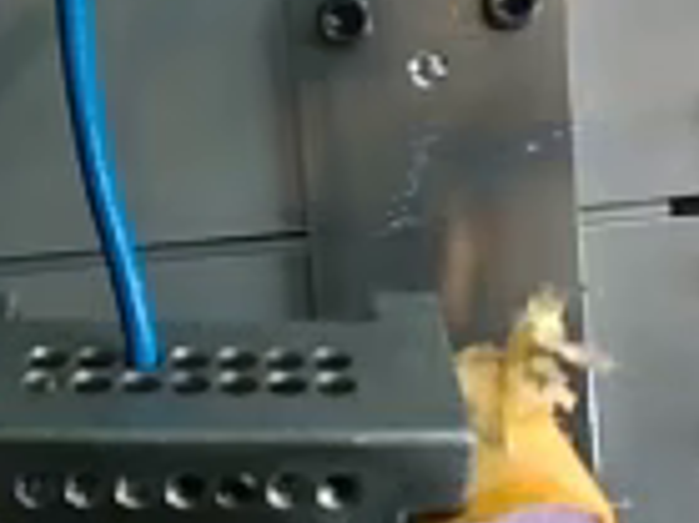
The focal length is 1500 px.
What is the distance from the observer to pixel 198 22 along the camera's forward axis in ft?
0.975

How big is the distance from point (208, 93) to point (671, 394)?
108 millimetres

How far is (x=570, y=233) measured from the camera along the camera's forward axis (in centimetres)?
29.3

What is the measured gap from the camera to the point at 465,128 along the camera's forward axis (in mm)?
292

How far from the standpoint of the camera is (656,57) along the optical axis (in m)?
0.295

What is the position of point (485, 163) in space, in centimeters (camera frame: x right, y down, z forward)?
(2.6, -1.9, 29.3)

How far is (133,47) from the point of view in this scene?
29.8 cm

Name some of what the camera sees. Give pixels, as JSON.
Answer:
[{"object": "connector", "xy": [173, 409]}]

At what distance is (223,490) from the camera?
0.112m

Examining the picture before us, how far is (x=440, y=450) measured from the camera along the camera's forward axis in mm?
112

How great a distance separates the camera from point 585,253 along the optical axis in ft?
0.975

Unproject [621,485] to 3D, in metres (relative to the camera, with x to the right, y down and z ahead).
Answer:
(0.053, 0.044, 0.302)
